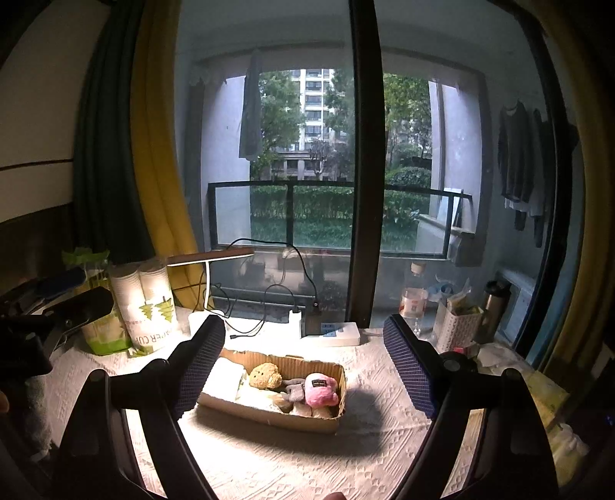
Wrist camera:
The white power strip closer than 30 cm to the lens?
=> no
